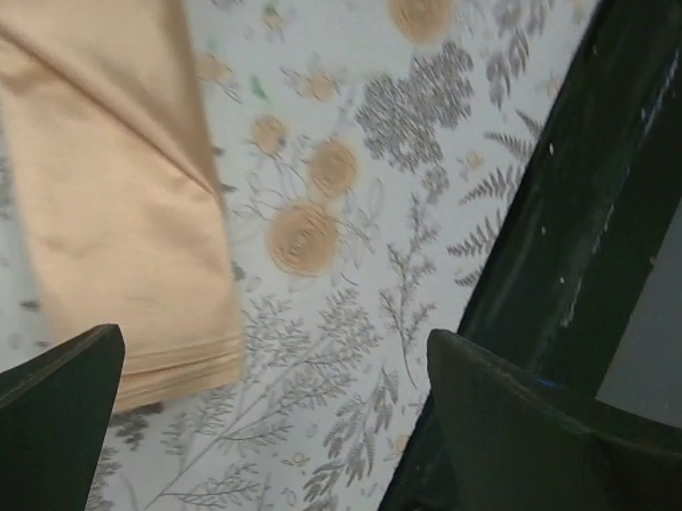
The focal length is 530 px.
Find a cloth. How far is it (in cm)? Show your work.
Pixel: (82, 31)
Edge pixels: (14, 187), (209, 147)
Span in pixels = √((209 - 14)² + (187 - 147)²) = 199 px
Actual span ≈ 8.4 cm
Depth = focal length · actual span / span in pixels = 530 · 8.4 / 199 = 22.4 cm
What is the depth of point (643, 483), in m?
0.062
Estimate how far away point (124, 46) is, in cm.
22.4
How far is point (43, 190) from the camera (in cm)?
21.8
